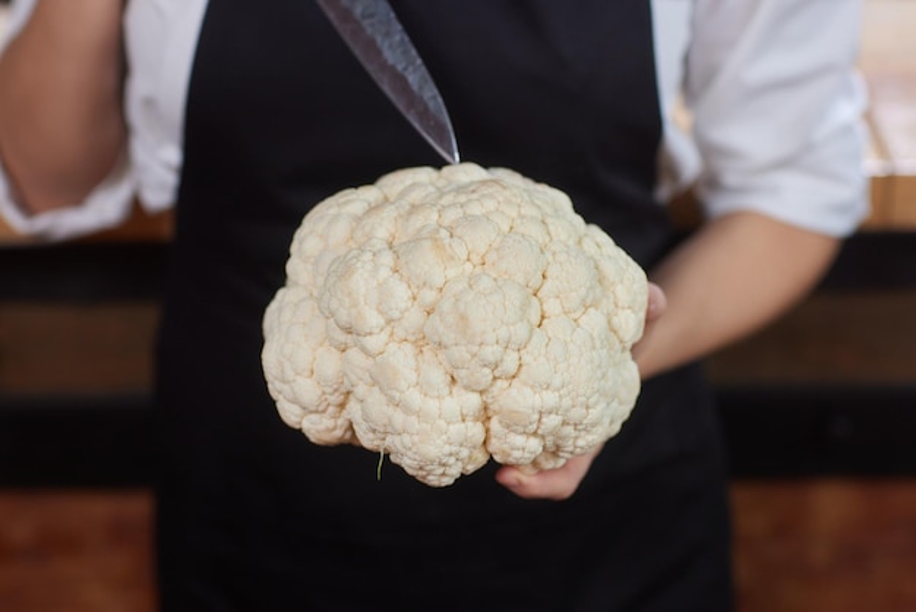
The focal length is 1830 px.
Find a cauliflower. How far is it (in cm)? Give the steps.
Pixel: (455, 325)
Edges: (265, 314), (640, 334)
Size in pixels = sqrt((640 - 265)^2 + (334 - 314)^2) = 376 px
Actual size: about 19.0 cm
Distance = focal length * actual size / size in pixels = 1830 * 19.0 / 376 = 92.5 cm
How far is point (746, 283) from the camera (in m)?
1.183
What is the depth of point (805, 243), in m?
1.199
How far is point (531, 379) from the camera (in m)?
0.915
